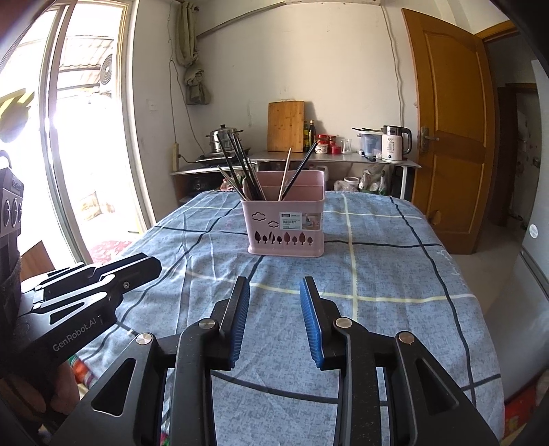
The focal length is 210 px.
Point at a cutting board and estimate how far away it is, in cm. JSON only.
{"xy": [287, 116], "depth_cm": 155.0}
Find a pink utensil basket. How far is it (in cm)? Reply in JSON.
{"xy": [287, 228], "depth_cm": 37.5}
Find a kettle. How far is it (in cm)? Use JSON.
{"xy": [393, 151], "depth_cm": 109.7}
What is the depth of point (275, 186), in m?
0.391
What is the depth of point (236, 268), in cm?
36.9
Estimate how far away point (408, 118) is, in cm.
129.9
